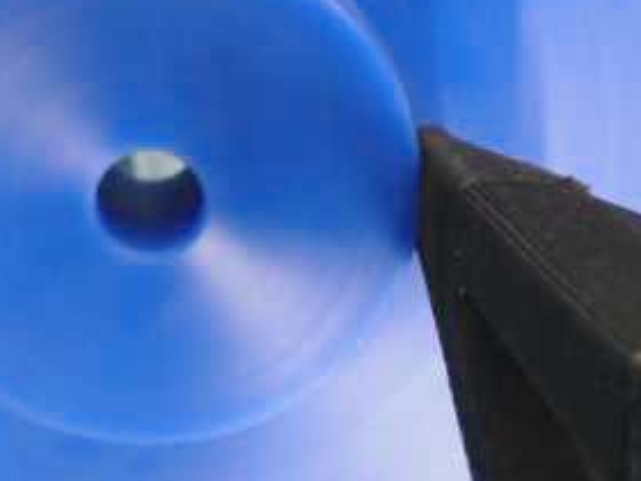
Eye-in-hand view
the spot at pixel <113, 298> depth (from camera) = 17 centimetres
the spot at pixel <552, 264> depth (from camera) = 12 centimetres
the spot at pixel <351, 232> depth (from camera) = 17 centimetres
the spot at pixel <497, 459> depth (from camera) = 14 centimetres
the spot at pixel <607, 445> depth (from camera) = 11 centimetres
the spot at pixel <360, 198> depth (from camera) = 16 centimetres
